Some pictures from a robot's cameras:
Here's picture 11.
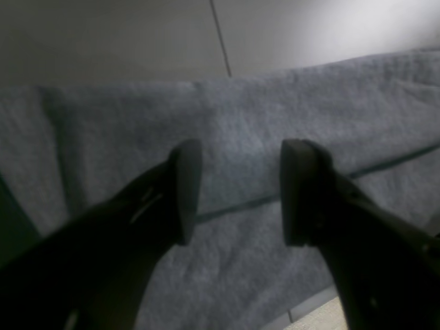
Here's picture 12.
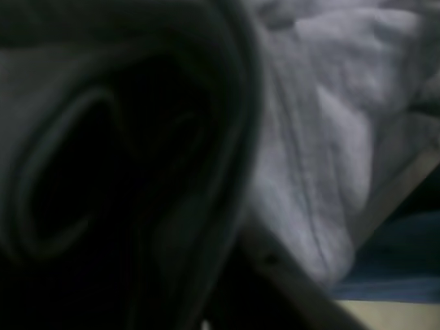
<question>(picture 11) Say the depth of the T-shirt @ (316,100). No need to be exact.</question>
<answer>It's roughly 17cm from the lens.</answer>
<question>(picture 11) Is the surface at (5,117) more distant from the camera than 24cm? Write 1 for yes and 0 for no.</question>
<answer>0</answer>
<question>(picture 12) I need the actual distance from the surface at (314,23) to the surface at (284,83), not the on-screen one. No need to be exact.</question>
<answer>Roughly 4cm in a straight line.</answer>
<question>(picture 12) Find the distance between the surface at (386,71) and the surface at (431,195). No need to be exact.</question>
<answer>~77cm</answer>
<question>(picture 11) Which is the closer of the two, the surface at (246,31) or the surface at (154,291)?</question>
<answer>That's the surface at (154,291).</answer>
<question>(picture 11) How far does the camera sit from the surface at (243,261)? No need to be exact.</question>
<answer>16cm.</answer>
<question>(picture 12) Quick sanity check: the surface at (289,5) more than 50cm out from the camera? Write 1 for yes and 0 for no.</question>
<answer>0</answer>
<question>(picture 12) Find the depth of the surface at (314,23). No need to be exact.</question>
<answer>Maybe 22cm.</answer>
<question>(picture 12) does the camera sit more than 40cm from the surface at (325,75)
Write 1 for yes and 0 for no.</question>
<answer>0</answer>
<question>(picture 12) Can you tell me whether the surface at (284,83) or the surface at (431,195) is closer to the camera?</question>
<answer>The closer one is the surface at (284,83).</answer>
